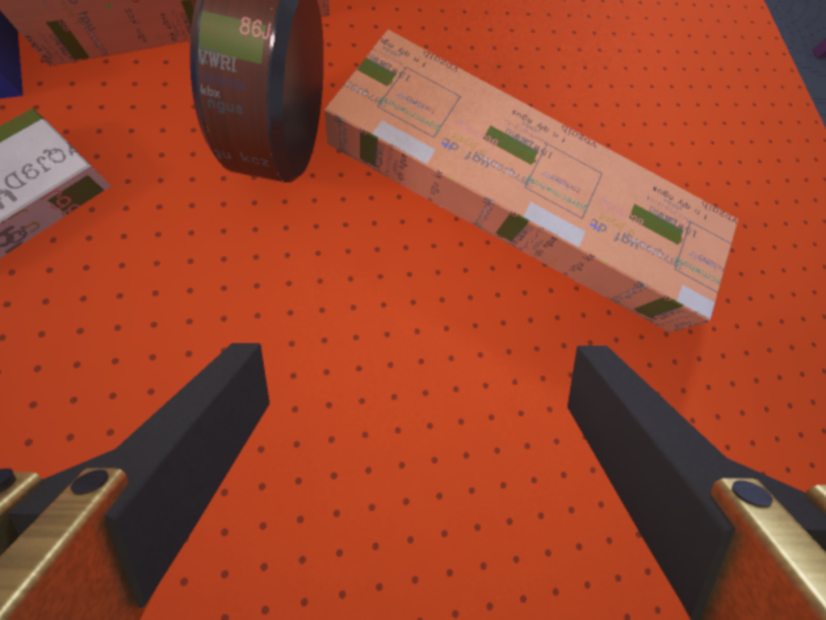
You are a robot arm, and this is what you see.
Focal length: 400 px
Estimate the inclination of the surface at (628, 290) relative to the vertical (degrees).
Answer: 0
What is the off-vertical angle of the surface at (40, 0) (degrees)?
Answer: 0
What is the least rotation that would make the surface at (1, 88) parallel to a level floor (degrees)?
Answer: 90
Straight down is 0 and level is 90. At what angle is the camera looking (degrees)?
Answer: 18
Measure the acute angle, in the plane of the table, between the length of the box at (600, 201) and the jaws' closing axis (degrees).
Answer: 28
